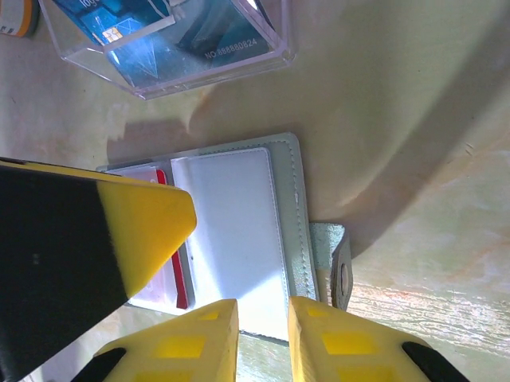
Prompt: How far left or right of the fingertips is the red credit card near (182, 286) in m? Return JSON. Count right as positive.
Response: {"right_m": -0.047}

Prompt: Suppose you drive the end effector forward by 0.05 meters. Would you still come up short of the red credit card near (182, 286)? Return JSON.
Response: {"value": true}

